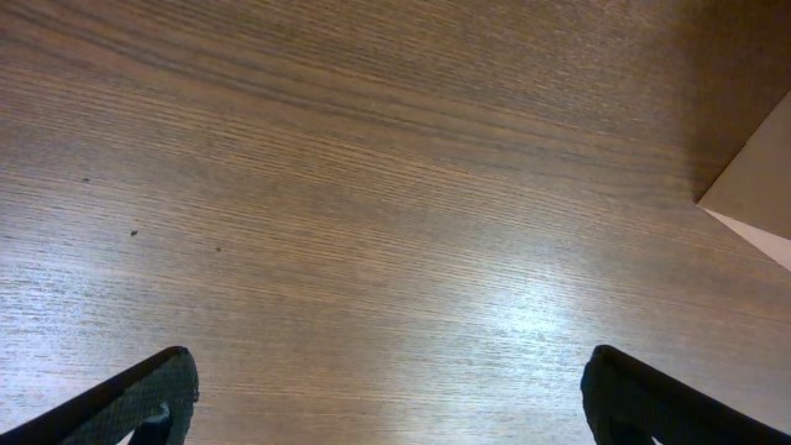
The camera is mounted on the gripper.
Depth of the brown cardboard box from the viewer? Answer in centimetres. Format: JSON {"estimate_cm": 22.9}
